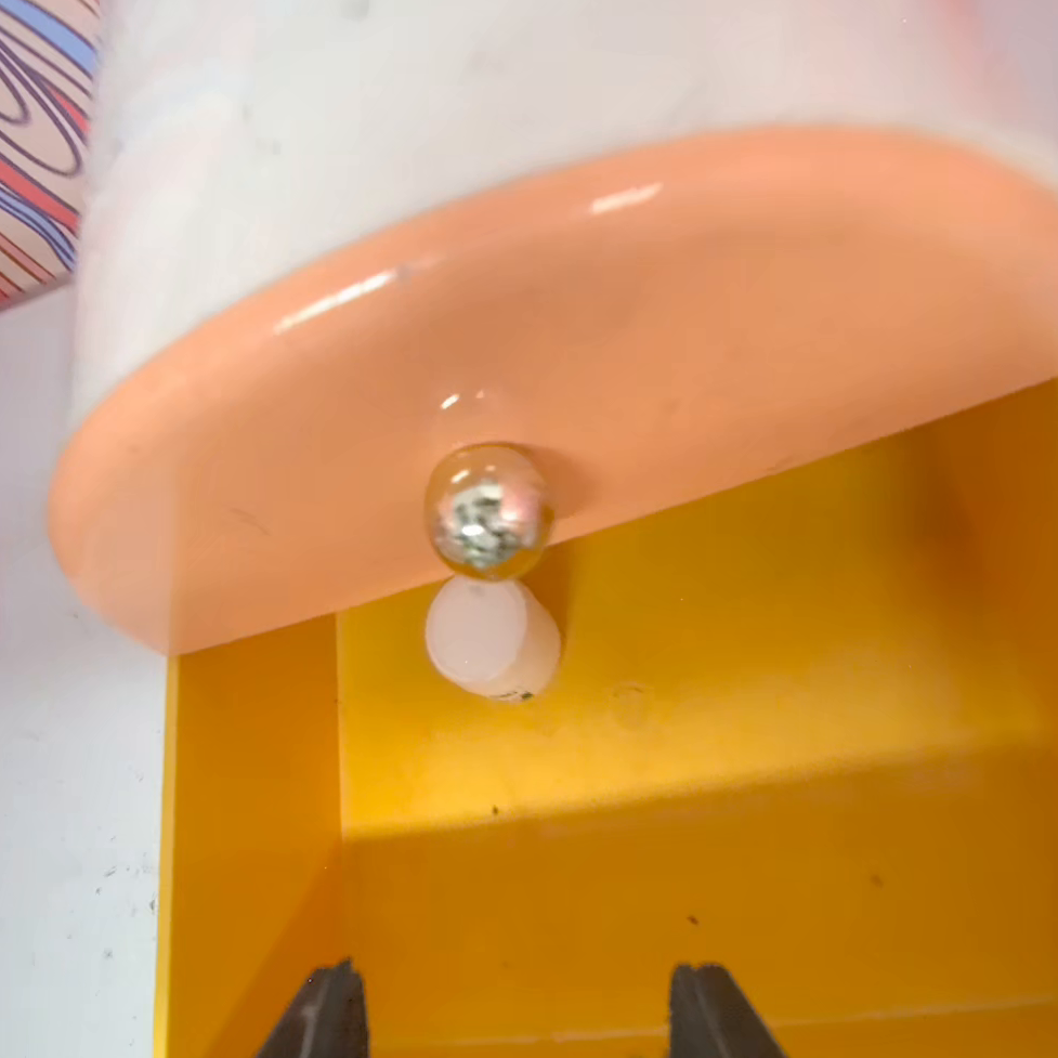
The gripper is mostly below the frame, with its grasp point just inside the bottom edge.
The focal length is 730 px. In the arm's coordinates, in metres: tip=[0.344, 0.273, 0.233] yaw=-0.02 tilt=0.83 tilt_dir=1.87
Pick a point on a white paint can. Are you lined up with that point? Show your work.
White paint can: pixel (488, 648)
Where the gripper would land if lowered vertically: (715, 904)
Gap right in the picture ≈ -0.046 m
Gap up in the picture ≈ 0.072 m
Picture right, in the arm's axes = (cos(yaw), sin(yaw)) = (cos(-0.02), sin(-0.02)) = (1.000, -0.020)
Picture up, in the arm's axes = (-sin(yaw), cos(yaw)) = (0.020, 1.000)
Move = gap right * picture right + gap up * picture up = -0.046 * (1.000, -0.020) + 0.072 * (0.020, 1.000) = (-0.045, 0.073) m
New position = tip + move = (0.344, 0.273) + (-0.045, 0.073) = (0.299, 0.346) m
Length of the move = sqrt((-0.045)^2 + 0.073^2) = 0.086 m
Lined up (within 0.02 m)? 0.086 >= 0.02, so no
